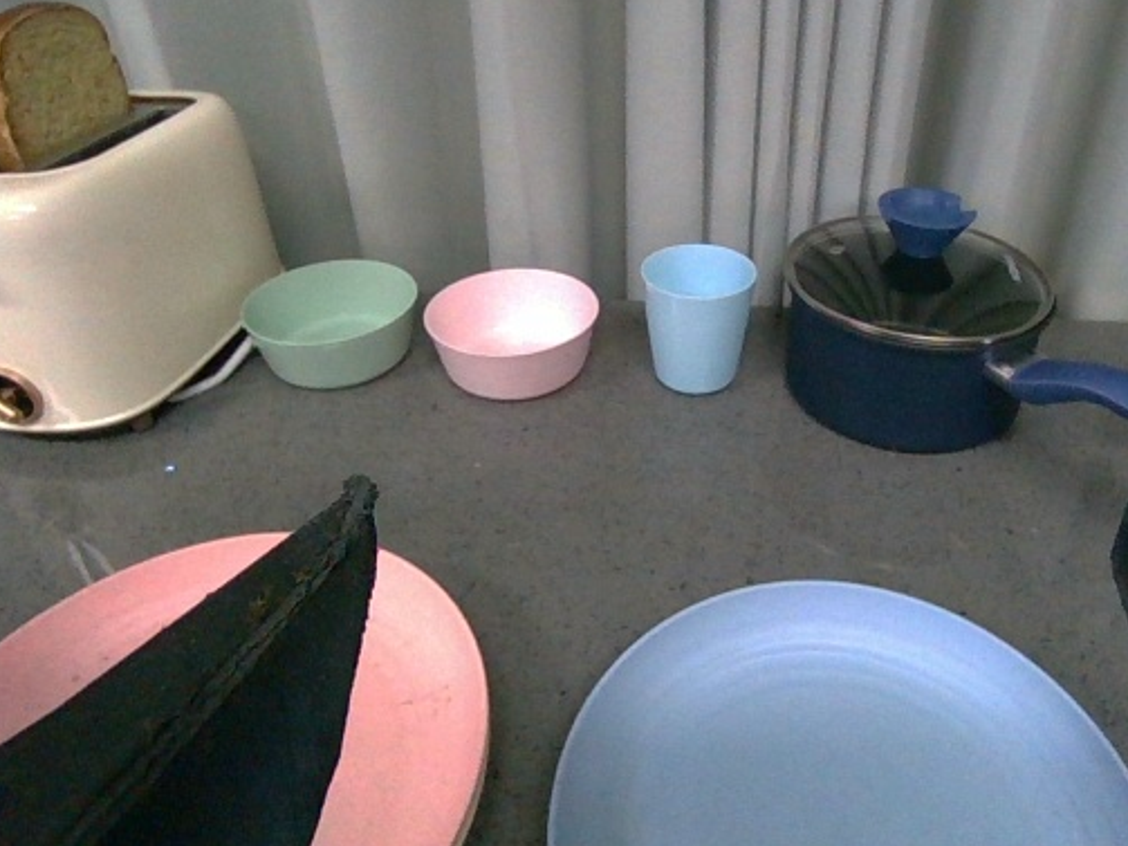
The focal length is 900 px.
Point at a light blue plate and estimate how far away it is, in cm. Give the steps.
Pixel: (821, 714)
Edge pixels: (579, 714), (1086, 714)
Span in the image = 1086 - 579 = 507 px
Actual span ~ 20.7 cm
Depth = focal length * actual span / span in the image = 900 * 20.7 / 507 = 36.7 cm
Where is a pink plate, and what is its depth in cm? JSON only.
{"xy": [407, 782], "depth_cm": 34.5}
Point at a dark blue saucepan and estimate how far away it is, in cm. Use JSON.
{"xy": [920, 315], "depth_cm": 52.3}
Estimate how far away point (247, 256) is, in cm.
64.6
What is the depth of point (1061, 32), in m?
0.589
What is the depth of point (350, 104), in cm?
63.7
